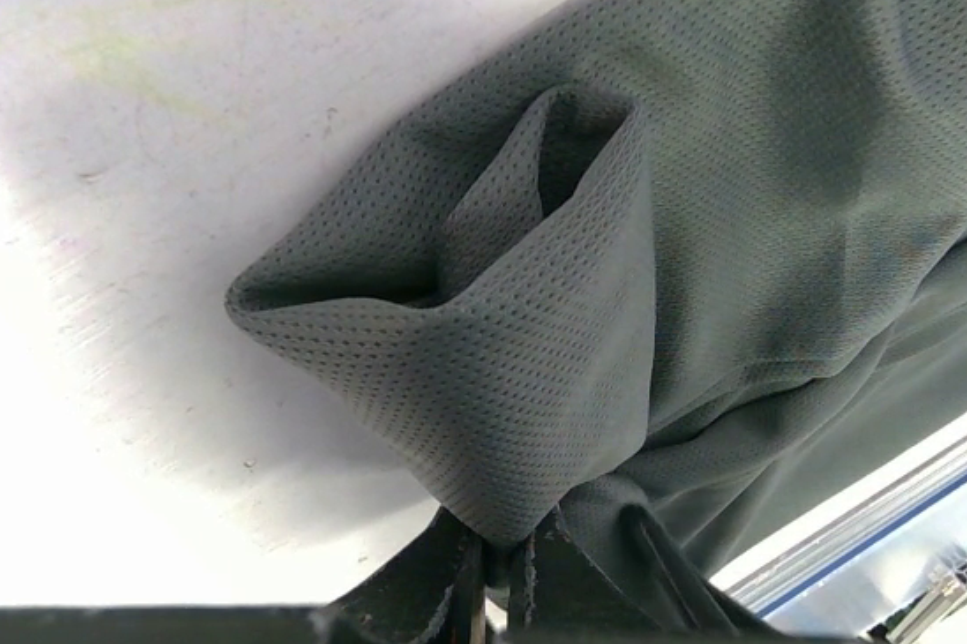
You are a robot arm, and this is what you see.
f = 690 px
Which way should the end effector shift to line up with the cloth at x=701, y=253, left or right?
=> Right, I think.
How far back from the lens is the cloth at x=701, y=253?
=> 12.7 centimetres from the camera.
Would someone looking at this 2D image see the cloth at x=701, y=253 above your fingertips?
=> Yes.
